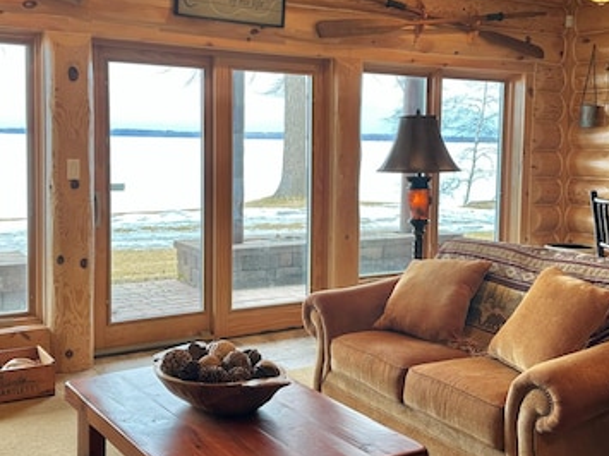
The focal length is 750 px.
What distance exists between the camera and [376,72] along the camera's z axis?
5.67 metres

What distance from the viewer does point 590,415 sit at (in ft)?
8.27

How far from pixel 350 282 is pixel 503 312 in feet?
7.31

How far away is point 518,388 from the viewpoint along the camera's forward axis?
2553 mm

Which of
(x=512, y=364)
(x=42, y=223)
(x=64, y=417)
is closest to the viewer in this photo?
(x=512, y=364)

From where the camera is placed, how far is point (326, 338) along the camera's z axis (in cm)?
364

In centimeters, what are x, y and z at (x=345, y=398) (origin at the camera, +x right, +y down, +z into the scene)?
(19, 79, 356)

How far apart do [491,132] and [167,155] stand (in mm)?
2929

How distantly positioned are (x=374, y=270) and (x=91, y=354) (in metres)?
2.29

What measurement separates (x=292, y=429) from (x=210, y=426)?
26 centimetres

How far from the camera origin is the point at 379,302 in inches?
149

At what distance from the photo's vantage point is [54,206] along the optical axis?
4373 mm

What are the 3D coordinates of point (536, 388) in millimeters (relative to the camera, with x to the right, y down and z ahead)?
(762, 525, 2499)

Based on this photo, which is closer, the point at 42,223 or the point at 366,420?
the point at 366,420

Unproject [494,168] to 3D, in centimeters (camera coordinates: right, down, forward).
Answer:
(164, -51, 644)

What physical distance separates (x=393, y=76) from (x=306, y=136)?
0.93m

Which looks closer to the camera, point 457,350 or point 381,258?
point 457,350

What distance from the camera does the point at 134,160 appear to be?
4.80 meters

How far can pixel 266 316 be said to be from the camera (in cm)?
535

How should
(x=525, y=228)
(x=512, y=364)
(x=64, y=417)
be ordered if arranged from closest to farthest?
(x=512, y=364), (x=64, y=417), (x=525, y=228)

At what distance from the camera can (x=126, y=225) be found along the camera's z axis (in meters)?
4.83

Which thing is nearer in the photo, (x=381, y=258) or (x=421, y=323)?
(x=421, y=323)

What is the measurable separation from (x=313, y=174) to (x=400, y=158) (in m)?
1.24
